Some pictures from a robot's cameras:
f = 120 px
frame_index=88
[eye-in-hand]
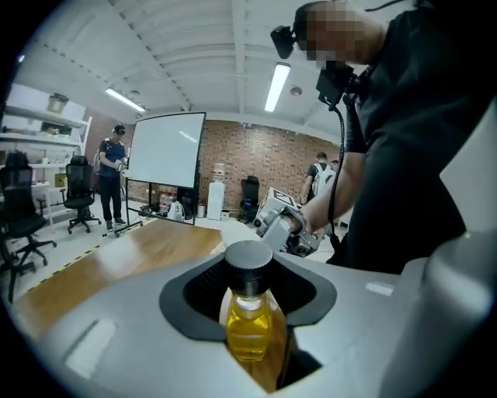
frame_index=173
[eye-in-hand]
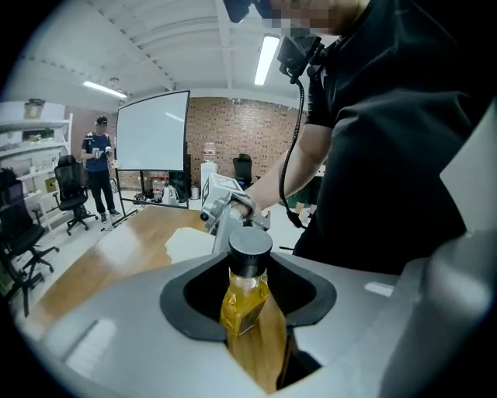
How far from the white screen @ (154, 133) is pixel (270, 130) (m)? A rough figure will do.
about 2.5 meters
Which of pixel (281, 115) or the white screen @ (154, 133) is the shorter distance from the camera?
the white screen @ (154, 133)
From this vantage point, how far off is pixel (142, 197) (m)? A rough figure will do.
about 2.2 meters
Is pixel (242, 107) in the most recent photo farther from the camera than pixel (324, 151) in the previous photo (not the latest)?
no
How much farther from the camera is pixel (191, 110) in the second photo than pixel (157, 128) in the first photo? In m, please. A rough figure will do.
1.2 meters
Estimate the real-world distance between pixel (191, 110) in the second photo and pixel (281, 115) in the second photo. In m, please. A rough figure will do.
about 2.2 meters
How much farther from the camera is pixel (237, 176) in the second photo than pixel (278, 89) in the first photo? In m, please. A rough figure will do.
1.1 meters
